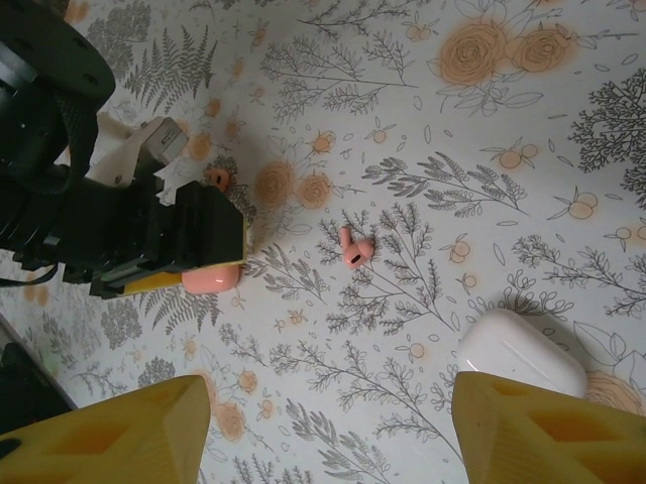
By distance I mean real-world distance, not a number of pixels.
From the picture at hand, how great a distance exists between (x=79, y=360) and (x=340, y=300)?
1.160ft

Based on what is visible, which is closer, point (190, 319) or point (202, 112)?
point (190, 319)

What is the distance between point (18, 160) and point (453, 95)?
0.835ft

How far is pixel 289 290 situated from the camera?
0.307 m

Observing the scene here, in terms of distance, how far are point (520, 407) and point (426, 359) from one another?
18.2 cm

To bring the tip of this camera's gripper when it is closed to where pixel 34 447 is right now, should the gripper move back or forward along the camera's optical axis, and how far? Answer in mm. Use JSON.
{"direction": "back", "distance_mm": 31}

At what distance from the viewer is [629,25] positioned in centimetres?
21.0

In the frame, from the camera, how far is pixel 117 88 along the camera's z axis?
1.570 ft

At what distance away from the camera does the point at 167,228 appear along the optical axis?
0.253 meters

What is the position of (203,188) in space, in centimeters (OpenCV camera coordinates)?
(-8.6, -3.8, 27.6)

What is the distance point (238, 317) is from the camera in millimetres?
331

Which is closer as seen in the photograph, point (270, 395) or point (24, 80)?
point (24, 80)

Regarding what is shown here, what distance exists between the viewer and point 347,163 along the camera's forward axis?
0.293 m

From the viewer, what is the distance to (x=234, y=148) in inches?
14.08

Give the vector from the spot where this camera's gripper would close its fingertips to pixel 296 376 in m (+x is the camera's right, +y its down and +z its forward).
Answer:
(-0.023, 0.065, 0.201)

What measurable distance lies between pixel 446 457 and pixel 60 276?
49.7 centimetres

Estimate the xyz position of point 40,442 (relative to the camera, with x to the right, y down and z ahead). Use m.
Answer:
(-0.046, 0.032, 0.063)

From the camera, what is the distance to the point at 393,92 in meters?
0.280

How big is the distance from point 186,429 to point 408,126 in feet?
0.785

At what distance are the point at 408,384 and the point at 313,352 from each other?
0.241 ft

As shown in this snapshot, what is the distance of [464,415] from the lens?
0.087m

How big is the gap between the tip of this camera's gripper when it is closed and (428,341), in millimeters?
167

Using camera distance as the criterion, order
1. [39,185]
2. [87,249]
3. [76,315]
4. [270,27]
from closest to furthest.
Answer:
[39,185]
[87,249]
[270,27]
[76,315]

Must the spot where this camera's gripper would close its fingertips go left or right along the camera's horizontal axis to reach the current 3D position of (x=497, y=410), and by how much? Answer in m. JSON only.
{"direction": "right", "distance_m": 0.030}

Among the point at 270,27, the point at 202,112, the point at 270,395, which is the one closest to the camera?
the point at 270,395

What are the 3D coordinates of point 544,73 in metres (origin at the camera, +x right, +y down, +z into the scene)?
(0.129, -0.099, 0.229)
